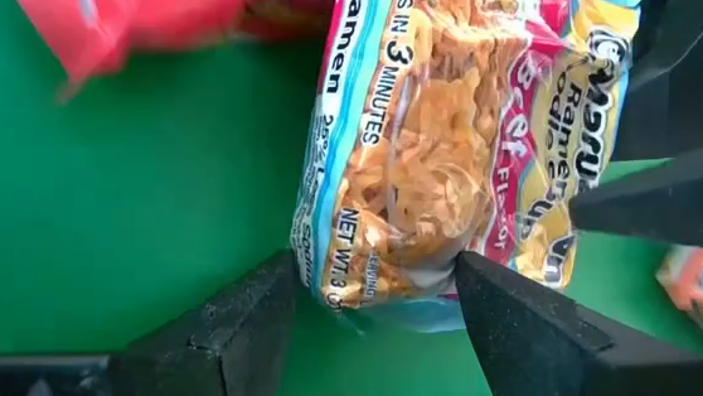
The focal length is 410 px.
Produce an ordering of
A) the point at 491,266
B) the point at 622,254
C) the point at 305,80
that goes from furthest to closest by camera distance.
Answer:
the point at 622,254 → the point at 305,80 → the point at 491,266

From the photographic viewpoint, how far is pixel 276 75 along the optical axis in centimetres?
11.8

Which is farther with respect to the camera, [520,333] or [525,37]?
[525,37]

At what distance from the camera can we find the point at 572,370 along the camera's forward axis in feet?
0.20

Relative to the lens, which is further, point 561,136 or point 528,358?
point 561,136

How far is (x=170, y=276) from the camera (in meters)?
0.09

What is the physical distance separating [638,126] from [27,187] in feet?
0.61

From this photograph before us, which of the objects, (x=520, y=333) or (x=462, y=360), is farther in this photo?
(x=462, y=360)

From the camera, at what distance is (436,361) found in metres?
0.14

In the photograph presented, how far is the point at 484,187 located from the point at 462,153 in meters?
0.01

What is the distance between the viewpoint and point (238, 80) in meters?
0.11

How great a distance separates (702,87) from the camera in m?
0.15

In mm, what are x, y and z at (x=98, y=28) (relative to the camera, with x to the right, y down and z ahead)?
(-52, -35, 82)

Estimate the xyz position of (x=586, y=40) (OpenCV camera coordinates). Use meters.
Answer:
(0.065, -0.044, 0.114)

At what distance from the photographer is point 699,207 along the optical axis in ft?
0.35

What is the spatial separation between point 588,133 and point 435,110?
53 millimetres

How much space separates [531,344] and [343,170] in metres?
0.05

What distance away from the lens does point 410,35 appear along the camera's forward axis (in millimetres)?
90

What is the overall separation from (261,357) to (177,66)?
7.3 centimetres

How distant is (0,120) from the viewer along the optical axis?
7.8 centimetres

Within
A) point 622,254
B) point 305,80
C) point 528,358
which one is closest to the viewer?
point 528,358

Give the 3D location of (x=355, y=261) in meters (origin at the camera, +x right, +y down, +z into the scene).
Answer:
(0.001, 0.014, 0.090)

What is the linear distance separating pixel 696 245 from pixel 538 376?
0.07 m
